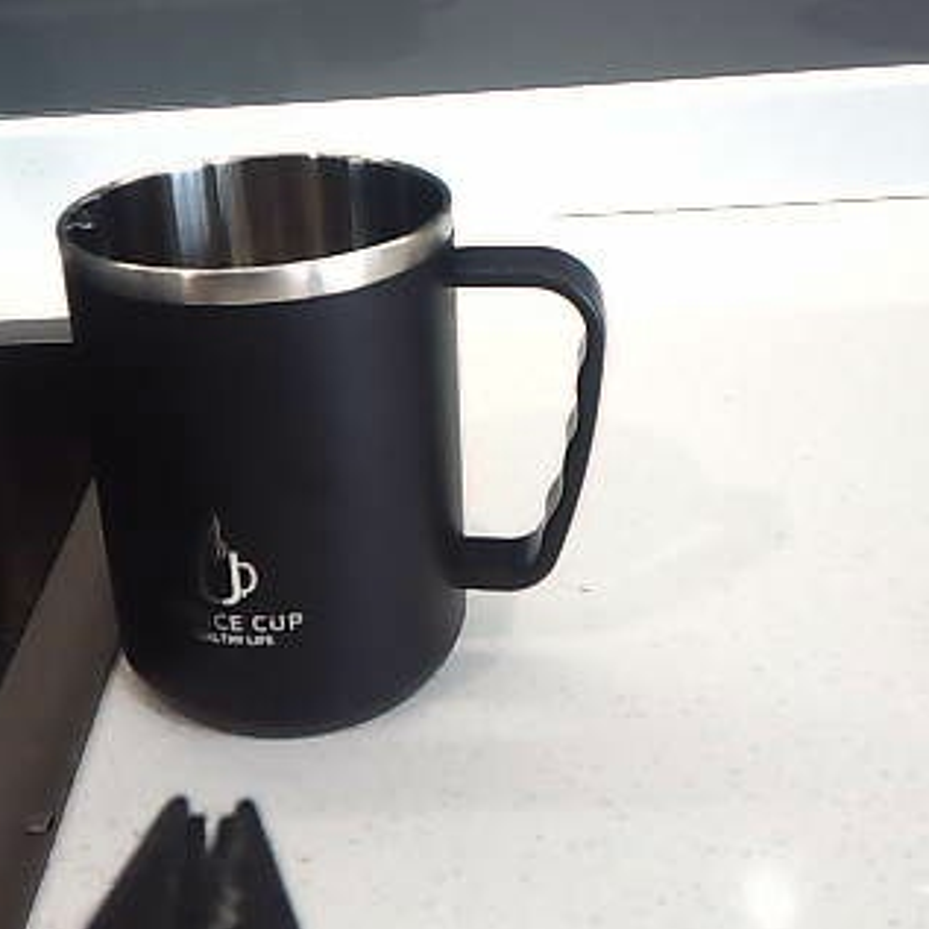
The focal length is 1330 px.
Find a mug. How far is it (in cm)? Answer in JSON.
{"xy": [262, 300], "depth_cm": 24.5}
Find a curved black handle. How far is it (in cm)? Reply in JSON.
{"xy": [505, 564], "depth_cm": 29.8}
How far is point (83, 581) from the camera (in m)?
0.347
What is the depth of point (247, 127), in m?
0.598
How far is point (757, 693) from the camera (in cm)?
29.2
